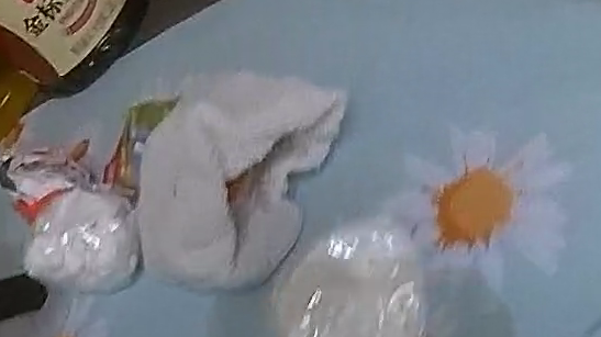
measured depth of the white cloth located at column 222, row 218 (inches)	9.1
longest side of the white cloth located at column 222, row 218 (inches)	3.1
width (the white cloth located at column 222, row 218) (inches)	2.1
